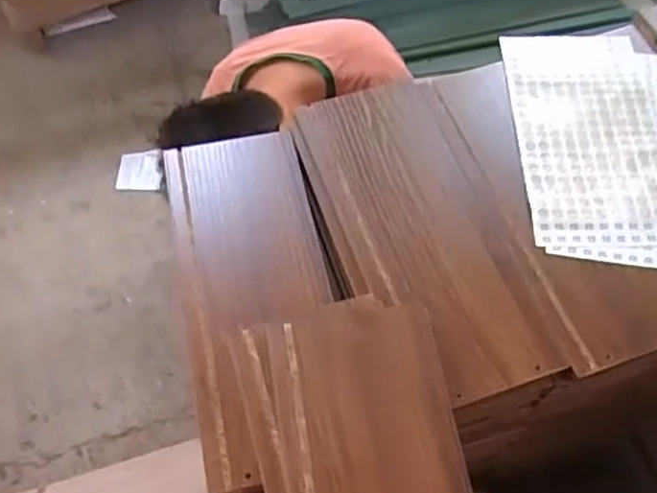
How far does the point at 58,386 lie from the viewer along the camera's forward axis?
147.8 centimetres

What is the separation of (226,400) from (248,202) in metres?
0.175

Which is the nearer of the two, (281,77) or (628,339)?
(628,339)

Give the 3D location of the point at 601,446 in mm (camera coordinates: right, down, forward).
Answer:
(370, 271, 941)

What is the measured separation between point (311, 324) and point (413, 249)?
4.48 inches

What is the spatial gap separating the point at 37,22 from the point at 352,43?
1272 millimetres

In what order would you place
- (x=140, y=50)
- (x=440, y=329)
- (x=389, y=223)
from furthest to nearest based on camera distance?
(x=140, y=50) → (x=389, y=223) → (x=440, y=329)

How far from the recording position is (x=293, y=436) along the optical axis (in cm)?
45.7

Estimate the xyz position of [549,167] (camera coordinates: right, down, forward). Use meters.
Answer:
(0.191, -0.069, 0.603)

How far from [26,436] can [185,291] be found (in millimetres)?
1060

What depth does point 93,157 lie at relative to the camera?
6.153 feet

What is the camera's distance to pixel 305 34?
122.6 cm

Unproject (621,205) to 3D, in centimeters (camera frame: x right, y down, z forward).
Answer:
(24.4, -3.4, 57.9)

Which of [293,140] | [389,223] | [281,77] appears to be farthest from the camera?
[281,77]

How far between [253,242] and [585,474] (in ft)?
2.088

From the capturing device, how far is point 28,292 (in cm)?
159.6

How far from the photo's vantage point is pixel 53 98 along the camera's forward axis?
200.1 centimetres

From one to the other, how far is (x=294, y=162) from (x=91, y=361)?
1.063m

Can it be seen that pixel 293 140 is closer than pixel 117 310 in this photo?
Yes

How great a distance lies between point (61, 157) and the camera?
1.882 meters

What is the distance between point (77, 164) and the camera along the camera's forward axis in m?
1.858

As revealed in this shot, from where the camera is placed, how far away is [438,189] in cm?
58.9

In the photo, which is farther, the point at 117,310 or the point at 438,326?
the point at 117,310
